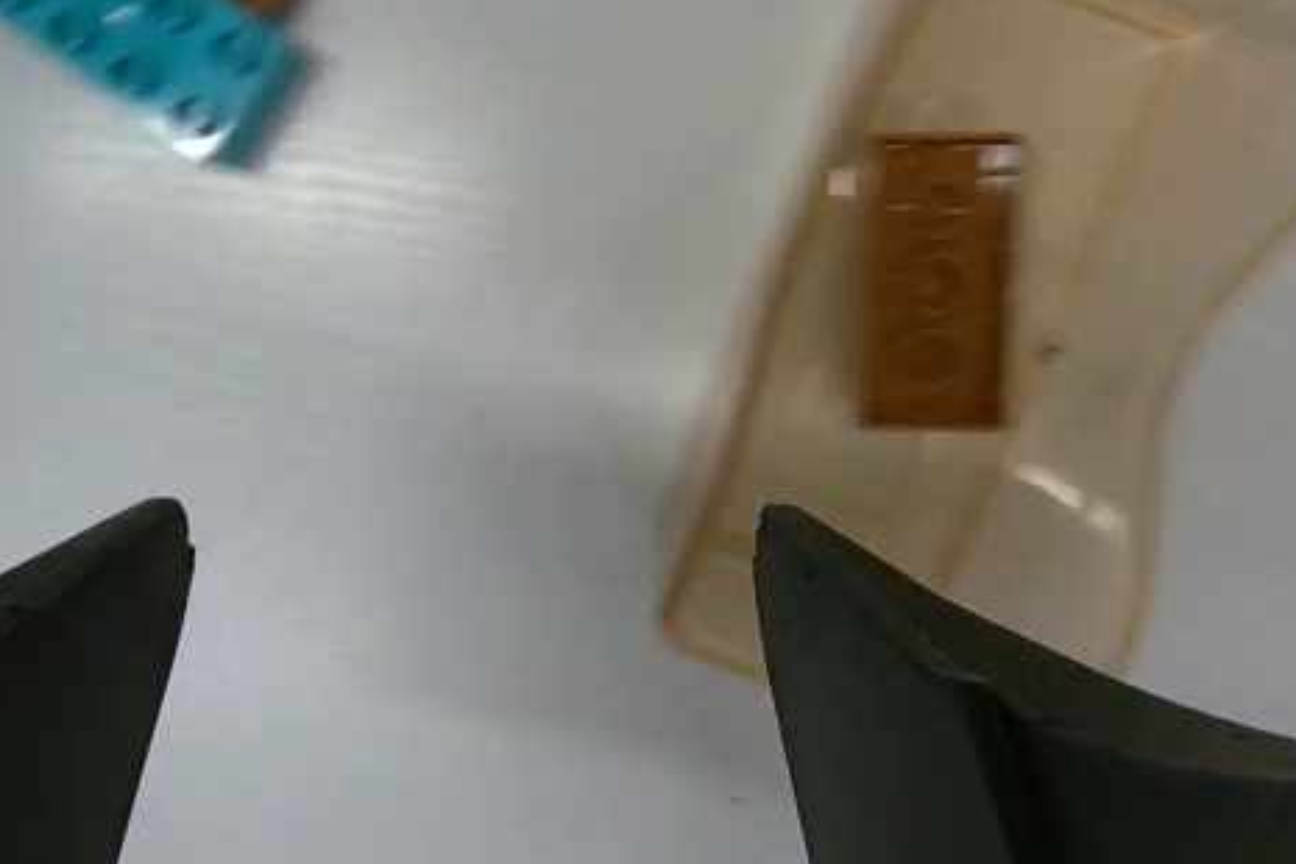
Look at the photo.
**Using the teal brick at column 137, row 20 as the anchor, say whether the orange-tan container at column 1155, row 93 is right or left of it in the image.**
right

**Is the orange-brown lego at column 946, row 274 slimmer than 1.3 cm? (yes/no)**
No.

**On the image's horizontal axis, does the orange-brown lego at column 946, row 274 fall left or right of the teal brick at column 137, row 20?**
right

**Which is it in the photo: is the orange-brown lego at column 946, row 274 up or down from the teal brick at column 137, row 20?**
down

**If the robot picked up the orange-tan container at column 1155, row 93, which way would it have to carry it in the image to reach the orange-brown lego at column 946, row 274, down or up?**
down

